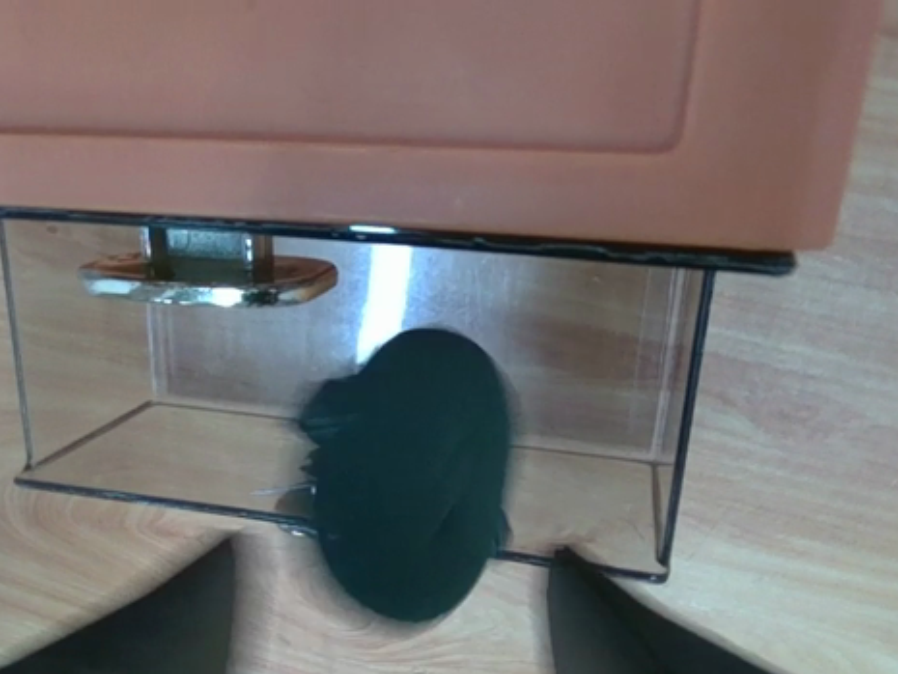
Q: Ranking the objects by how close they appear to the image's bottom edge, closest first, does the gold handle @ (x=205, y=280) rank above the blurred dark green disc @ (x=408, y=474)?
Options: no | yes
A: no
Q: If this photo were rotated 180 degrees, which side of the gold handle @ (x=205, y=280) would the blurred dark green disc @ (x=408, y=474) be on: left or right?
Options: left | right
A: left
